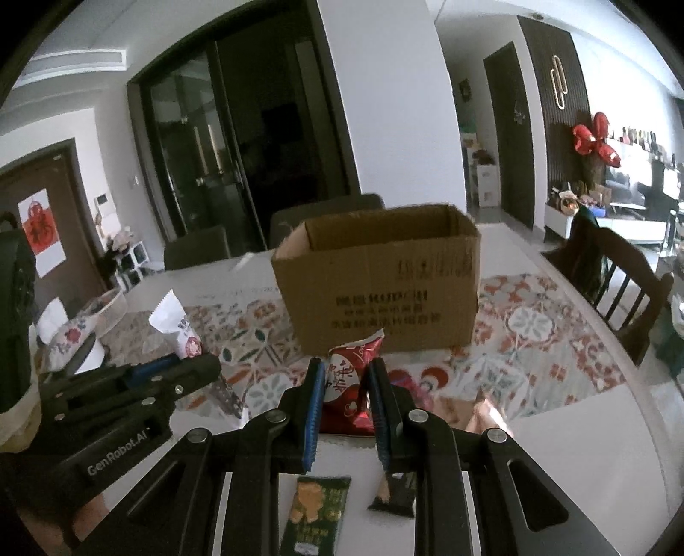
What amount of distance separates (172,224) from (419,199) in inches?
71.73

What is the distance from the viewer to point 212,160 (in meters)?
1.464

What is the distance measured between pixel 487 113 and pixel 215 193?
344.2cm

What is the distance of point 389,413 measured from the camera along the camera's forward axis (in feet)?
0.250

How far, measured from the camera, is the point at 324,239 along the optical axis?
41.0 centimetres

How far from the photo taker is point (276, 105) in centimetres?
130.3

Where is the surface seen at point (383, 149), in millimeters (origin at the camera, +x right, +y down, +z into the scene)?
(197, -771, 1243)

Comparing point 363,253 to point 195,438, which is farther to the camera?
point 363,253

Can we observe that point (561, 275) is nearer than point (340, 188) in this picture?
Yes

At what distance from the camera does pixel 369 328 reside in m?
0.316

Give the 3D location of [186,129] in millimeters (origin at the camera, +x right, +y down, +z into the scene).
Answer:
(-1126, -1166, 1334)

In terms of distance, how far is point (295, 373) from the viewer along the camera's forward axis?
0.339 meters

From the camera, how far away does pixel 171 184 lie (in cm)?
154.4

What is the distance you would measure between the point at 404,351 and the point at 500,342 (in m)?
0.133

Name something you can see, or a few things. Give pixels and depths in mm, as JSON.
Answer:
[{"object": "red packet", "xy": [349, 385], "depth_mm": 110}]

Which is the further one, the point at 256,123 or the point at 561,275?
the point at 256,123

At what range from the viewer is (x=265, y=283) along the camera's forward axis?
1.961ft

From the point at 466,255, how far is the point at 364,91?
131.4 cm
